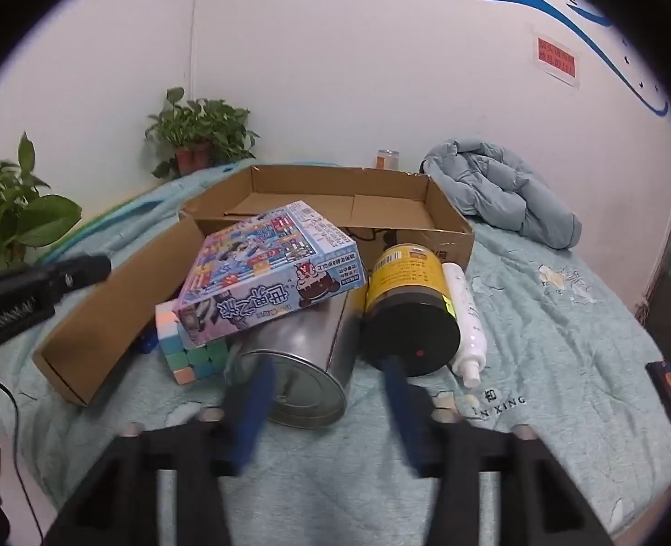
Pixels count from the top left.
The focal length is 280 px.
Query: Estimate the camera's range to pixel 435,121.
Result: Pixel 435,121 sits about 95.4 cm away.
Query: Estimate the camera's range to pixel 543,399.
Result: Pixel 543,399 sits about 16.9 cm away.
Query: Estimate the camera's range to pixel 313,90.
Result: Pixel 313,90 sits about 97.1 cm away.
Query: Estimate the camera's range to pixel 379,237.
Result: Pixel 379,237 sits about 25.4 cm away.
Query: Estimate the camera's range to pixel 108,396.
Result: Pixel 108,396 sits about 15.7 cm away.
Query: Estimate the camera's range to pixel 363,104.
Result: Pixel 363,104 sits about 97.3 cm away.
